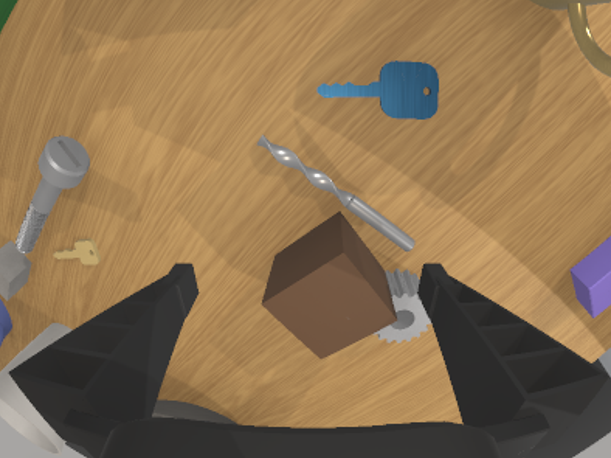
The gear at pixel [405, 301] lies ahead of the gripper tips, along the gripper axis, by 0.9 centimeters.
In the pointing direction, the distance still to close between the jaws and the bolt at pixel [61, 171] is 0.9 centimeters.
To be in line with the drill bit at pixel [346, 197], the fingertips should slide 1.9 centimeters to the right.
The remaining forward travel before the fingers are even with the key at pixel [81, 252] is 3.6 centimeters.
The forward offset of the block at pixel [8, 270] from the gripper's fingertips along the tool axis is 2.0 centimeters.
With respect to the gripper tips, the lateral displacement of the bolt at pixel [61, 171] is 12.6 centimeters to the left.
